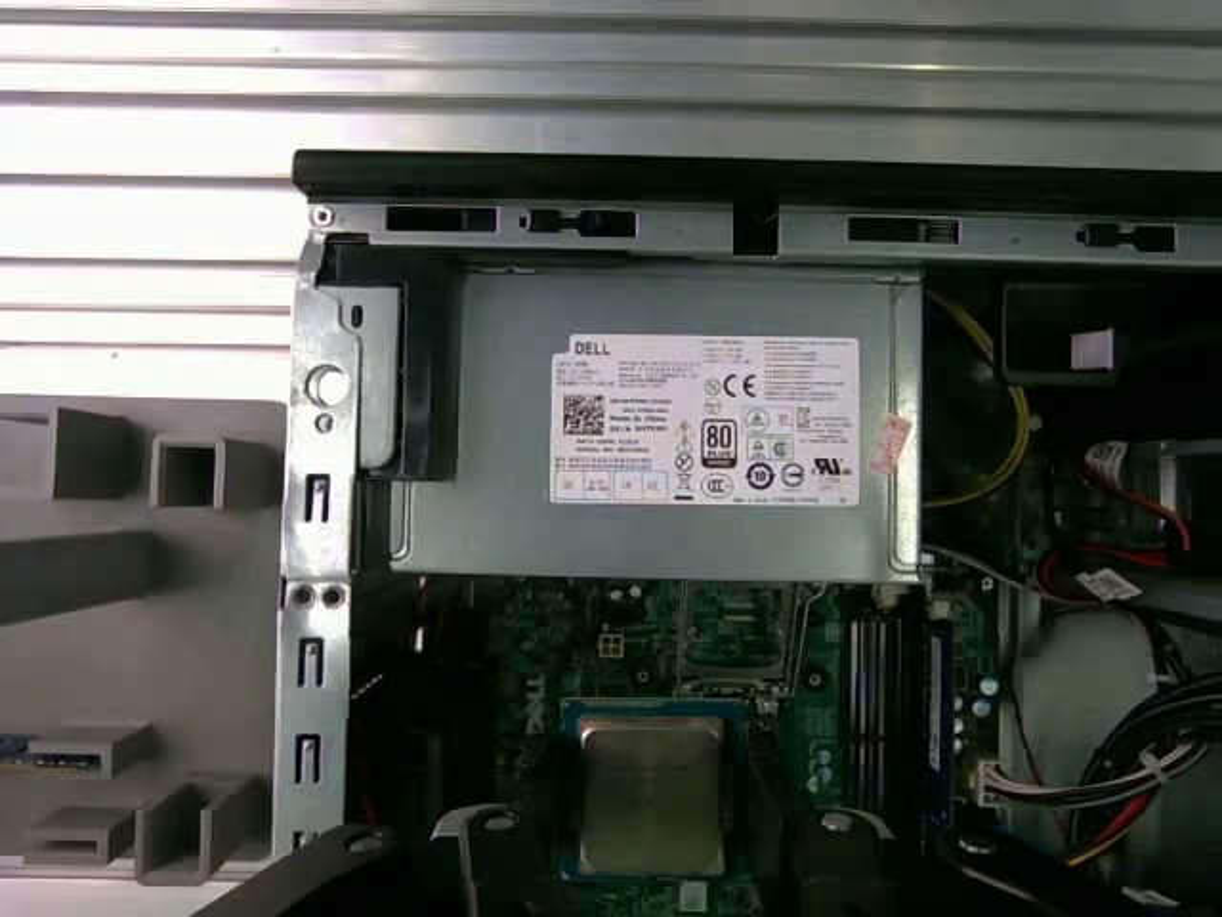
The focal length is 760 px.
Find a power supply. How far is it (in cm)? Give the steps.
Location: (671, 440)
Edge pixels: (457, 415), (917, 426)
Span in the image = sqrt((917 - 457)**2 + (426 - 415)**2) = 460 px
Real span ~ 11.6 cm
Distance = focal length * real span / span in the image = 760 * 11.6 / 460 = 19.2 cm
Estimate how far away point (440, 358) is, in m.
0.185
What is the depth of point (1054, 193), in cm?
17.8
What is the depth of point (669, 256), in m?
0.186
